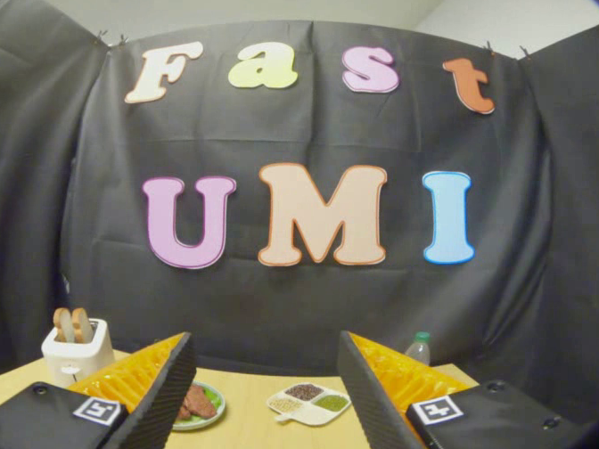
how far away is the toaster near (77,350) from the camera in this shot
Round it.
38 centimetres
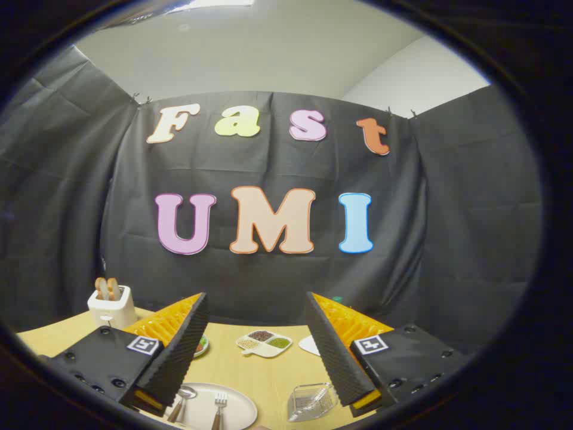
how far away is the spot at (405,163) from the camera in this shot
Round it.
89 centimetres
